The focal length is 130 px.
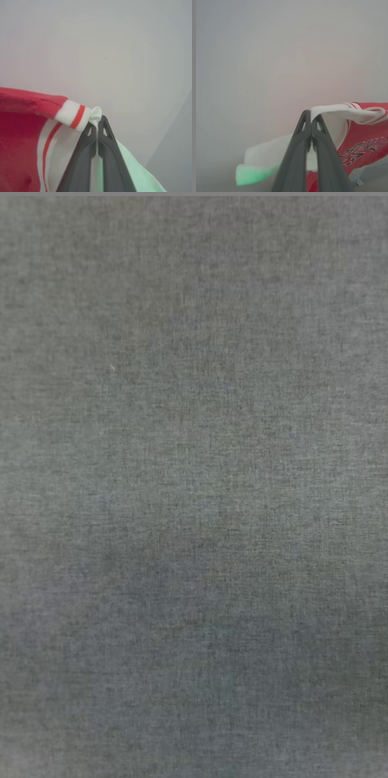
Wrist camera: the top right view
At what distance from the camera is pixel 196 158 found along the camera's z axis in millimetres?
328

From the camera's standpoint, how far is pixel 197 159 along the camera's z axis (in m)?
0.329

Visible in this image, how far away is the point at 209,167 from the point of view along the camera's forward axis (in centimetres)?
34.6

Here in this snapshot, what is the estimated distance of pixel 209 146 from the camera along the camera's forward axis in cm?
32.6
